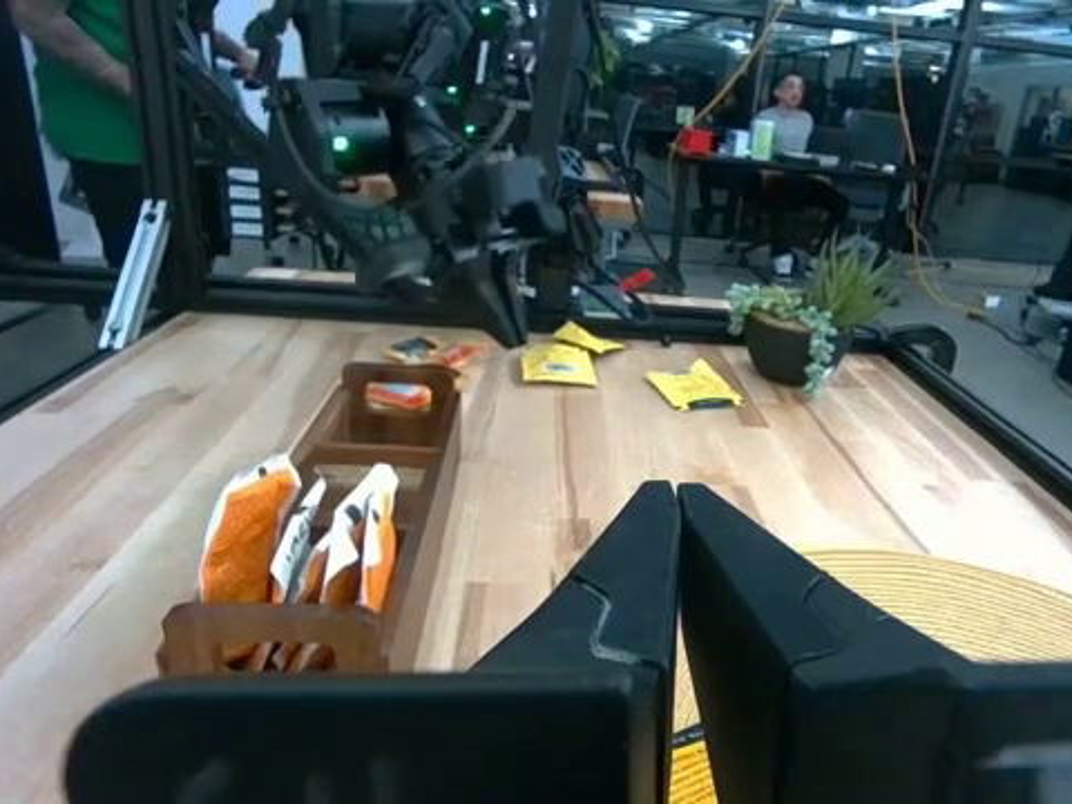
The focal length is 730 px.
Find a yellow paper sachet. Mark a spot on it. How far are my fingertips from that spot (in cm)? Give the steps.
Where the fingertips would meet: pixel (689, 524), depth ≈ 10.9 cm
Yellow paper sachet: pixel (557, 360), depth ≈ 66.4 cm
Ahead = object depth - fingertip depth = 66.4 - 10.9 = 55.5 cm
Right of the fingertips ≈ -6.7 cm
Down from the fingertips ≈ -5.5 cm
Straight-line distance = sqrt(ahead^2 + right^2 + down^2) = sqrt(55.5^2 + (-6.7)^2 + (-5.5)^2) = 56.2 cm
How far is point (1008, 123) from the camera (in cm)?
437.5
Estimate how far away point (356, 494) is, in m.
0.276
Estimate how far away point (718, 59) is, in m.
4.220
